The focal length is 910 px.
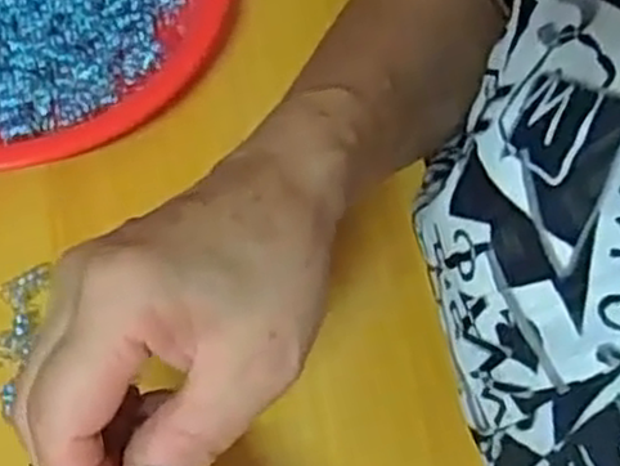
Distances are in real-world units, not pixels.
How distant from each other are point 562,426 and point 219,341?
0.106 meters

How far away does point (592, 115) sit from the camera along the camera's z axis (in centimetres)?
25.1

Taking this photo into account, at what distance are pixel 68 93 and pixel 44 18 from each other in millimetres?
41

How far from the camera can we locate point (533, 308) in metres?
0.272

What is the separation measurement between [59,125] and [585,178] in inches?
9.36

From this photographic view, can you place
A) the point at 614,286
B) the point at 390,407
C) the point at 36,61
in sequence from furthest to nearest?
the point at 36,61
the point at 390,407
the point at 614,286

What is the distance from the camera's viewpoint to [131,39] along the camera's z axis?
0.430 m

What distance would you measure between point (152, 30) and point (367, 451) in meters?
0.220

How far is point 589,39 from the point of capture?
26.1cm

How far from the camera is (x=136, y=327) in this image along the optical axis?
0.759ft

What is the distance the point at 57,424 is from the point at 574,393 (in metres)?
0.145

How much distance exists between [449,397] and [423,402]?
1.1 cm

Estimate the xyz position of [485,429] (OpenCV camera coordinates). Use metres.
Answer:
(0.060, 0.067, 0.322)

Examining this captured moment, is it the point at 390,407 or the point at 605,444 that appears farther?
the point at 390,407

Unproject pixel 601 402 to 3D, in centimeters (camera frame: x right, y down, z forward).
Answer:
(8.0, 4.7, 26.3)

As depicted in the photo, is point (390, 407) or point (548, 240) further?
point (390, 407)

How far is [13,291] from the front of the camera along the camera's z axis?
366 millimetres

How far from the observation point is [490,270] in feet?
0.924

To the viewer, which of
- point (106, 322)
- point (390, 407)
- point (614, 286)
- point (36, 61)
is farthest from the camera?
point (36, 61)

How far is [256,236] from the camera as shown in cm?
25.1

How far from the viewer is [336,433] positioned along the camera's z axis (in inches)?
14.23

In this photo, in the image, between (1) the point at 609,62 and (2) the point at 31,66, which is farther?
(2) the point at 31,66

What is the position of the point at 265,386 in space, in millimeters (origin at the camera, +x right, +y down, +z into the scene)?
(-12, 42, 251)
